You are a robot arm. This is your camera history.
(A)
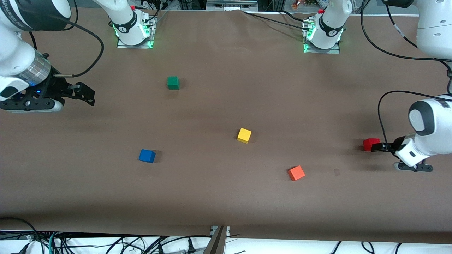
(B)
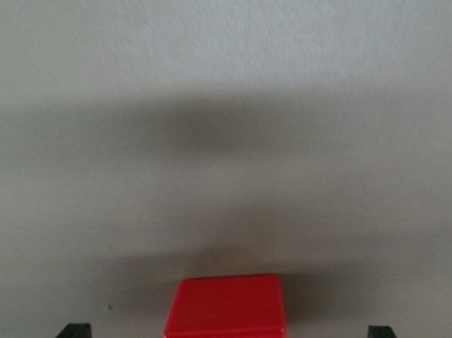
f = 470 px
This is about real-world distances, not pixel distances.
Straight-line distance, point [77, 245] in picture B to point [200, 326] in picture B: 3.0 in.
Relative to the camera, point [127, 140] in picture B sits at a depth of 8.5 in.
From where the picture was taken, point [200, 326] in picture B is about 7.5 in away.
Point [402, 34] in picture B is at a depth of 7.8 in.
